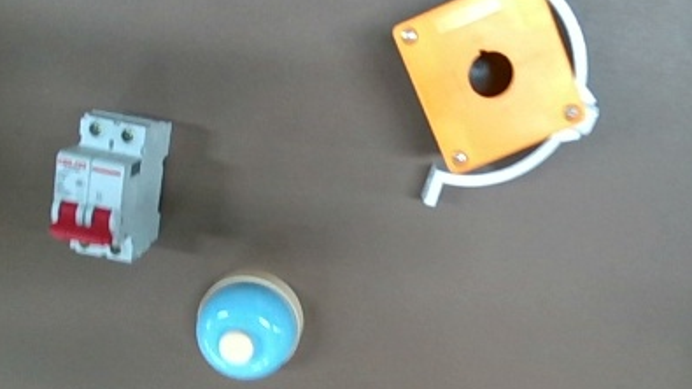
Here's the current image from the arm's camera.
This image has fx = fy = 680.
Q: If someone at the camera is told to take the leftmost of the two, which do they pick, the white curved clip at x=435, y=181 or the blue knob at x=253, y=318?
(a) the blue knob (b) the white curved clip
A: a
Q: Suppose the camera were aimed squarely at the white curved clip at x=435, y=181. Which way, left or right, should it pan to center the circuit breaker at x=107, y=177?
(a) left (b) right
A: a
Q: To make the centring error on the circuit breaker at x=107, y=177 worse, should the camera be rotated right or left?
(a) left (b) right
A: b
